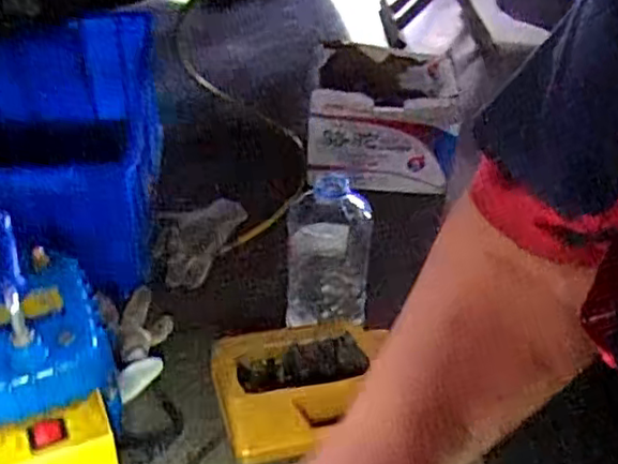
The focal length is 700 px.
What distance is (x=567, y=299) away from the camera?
327 millimetres

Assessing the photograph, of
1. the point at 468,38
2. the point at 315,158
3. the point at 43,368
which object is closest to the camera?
the point at 43,368

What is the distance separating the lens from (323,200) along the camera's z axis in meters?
0.844

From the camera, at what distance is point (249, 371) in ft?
2.875

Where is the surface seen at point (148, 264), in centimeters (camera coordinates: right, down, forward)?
(-23.3, 4.7, 102.6)

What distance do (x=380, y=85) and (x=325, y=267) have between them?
0.412 meters

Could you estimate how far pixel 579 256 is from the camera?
0.322 m

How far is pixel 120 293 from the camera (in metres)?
1.025

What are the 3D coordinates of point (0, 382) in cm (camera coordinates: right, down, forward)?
(-28.1, 13.7, 64.9)

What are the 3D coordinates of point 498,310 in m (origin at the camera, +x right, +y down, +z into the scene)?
(0.091, 0.038, 0.334)

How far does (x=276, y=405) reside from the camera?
30.52 inches

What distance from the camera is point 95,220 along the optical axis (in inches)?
37.88

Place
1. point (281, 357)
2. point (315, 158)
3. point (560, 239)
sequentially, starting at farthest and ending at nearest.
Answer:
1. point (315, 158)
2. point (281, 357)
3. point (560, 239)

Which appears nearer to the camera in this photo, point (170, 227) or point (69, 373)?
point (69, 373)

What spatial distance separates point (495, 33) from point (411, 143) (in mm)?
681

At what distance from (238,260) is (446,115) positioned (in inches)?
16.10

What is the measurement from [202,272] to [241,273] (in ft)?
0.224

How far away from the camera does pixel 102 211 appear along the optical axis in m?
0.956

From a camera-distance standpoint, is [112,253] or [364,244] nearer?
[364,244]

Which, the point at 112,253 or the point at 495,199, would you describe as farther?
the point at 112,253

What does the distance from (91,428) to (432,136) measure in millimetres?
739

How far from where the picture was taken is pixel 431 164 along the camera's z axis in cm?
120.8

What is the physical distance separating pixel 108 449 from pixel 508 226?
48.2cm
